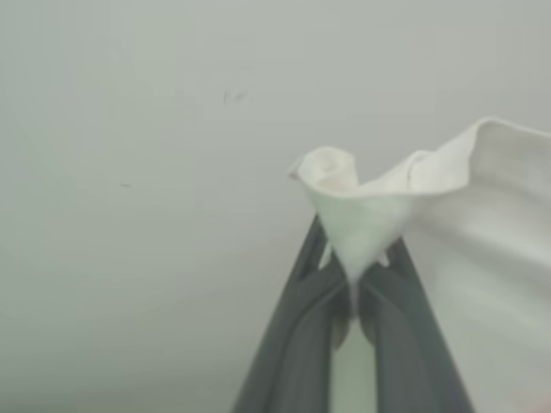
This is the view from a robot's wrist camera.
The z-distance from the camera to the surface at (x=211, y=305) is 0.579 meters.
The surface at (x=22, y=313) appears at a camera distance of 0.580 meters.
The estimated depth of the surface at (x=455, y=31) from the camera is 0.435 meters.
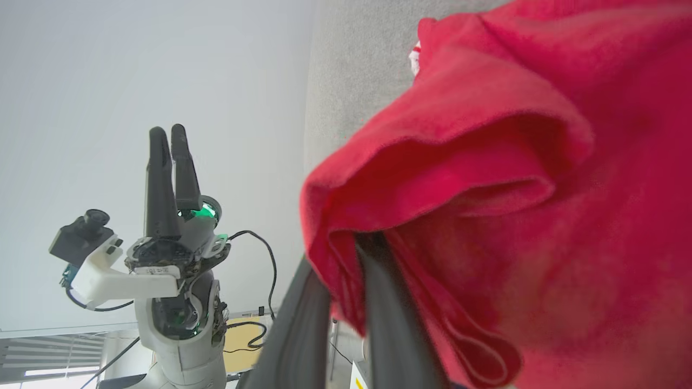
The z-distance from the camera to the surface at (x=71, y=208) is 0.615 meters.
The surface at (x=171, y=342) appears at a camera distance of 0.232 meters.
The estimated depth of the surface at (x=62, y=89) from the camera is 0.531 meters.
